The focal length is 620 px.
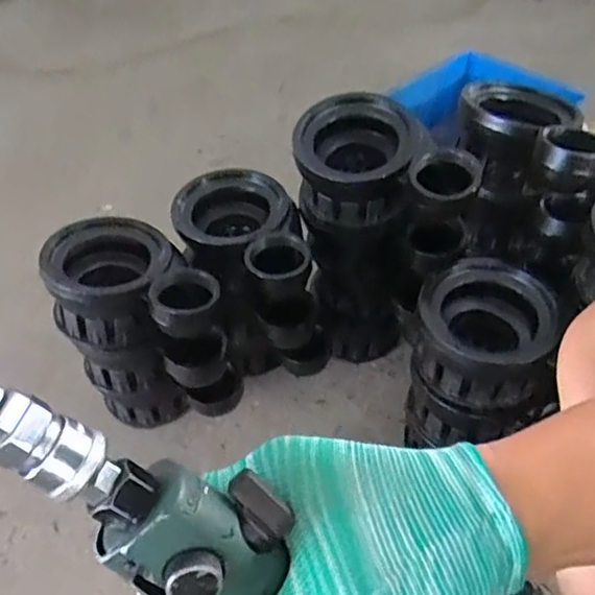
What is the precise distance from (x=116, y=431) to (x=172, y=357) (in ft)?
0.707

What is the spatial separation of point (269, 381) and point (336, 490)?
2.208 feet

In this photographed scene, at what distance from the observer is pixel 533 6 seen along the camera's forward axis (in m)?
1.743

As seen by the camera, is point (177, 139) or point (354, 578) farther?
point (177, 139)

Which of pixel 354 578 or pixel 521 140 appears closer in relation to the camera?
pixel 354 578

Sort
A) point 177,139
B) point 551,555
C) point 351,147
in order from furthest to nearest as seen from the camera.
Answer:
point 177,139 > point 351,147 > point 551,555

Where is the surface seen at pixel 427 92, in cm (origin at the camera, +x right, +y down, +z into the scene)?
(25.1, -39.7, 120.5)

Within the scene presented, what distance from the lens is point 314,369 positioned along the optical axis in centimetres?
83.8

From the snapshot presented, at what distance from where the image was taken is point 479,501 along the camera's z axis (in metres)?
0.225

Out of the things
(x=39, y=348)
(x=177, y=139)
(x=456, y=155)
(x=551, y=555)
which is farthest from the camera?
(x=177, y=139)

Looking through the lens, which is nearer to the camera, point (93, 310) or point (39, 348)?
point (93, 310)

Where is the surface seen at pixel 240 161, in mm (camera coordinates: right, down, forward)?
(-111, -266, 1214)

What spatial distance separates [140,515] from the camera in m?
0.203

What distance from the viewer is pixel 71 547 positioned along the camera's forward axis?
2.465 feet

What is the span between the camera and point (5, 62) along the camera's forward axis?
1.820m

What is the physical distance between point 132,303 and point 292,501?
1.588 ft

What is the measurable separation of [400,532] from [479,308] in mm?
503

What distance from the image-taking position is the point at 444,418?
0.674 meters

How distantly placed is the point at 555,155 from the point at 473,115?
5.03 inches

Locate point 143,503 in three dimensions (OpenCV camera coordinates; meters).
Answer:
(-0.051, 0.068, 0.204)

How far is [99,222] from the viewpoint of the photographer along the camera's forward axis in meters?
0.737

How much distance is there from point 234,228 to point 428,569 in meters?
0.655

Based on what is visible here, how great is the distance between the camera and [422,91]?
3.948 ft
